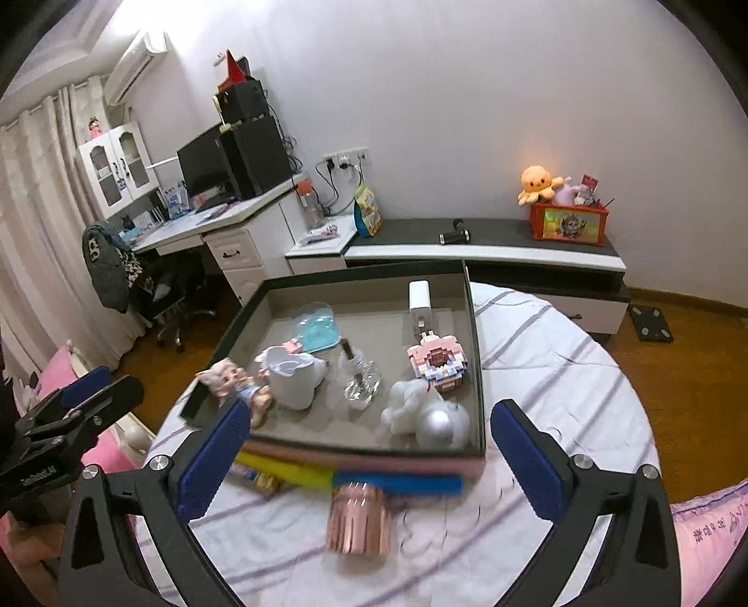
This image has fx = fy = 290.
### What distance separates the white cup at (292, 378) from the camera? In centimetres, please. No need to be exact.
about 26 cm

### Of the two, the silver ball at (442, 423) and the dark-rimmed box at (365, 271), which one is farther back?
the dark-rimmed box

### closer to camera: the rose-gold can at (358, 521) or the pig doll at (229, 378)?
the rose-gold can

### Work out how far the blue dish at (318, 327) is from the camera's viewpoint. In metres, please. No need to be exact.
about 0.34 m

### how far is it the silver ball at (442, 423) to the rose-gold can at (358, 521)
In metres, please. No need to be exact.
about 0.09 m

